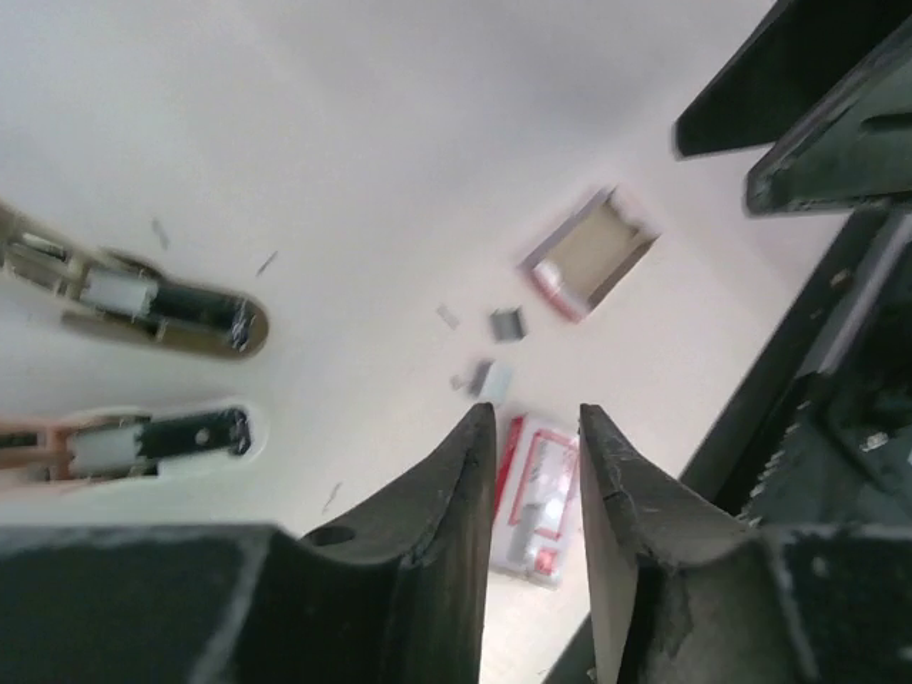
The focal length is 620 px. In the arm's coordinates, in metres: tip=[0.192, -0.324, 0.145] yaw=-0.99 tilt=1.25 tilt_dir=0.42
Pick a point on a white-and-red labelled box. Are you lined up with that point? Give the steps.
White-and-red labelled box: pixel (537, 506)
Where the gripper would land if lowered vertically: (410, 480)
Error right in the image: about 0.053 m
Error up in the image: about -0.010 m
Image right, in the arm's axes = (cos(yaw), sin(yaw)) = (cos(-0.99), sin(-0.99)) = (0.549, -0.836)
Image up, in the arm's axes = (-sin(yaw), cos(yaw)) = (0.836, 0.549)
Move = error right * image right + error up * image up = 0.053 * (0.549, -0.836) + (-0.010) * (0.836, 0.549) = (0.021, -0.050) m
Target = tip + move = (0.192, -0.324) + (0.021, -0.050) = (0.213, -0.374) m
Length of the move = sqrt(0.021^2 + (-0.050)^2) = 0.054 m
Lined up (within 0.02 m)? 0.054 >= 0.02, so no
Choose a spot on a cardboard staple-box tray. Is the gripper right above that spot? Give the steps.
Cardboard staple-box tray: pixel (587, 255)
Where the gripper would land if lowered vertically: (410, 480)
Error right in the image: about 0.088 m
Error up in the image: about 0.124 m
Image right, in the arm's axes = (cos(yaw), sin(yaw)) = (cos(-0.99), sin(-0.99)) = (0.549, -0.836)
Image up, in the arm's axes = (-sin(yaw), cos(yaw)) = (0.836, 0.549)
Move = error right * image right + error up * image up = 0.088 * (0.549, -0.836) + 0.124 * (0.836, 0.549) = (0.152, -0.005) m
Target = tip + move = (0.192, -0.324) + (0.152, -0.005) = (0.344, -0.329) m
Length of the move = sqrt(0.152^2 + (-0.005)^2) = 0.152 m
Lined up (within 0.02 m)? 0.152 >= 0.02, so no
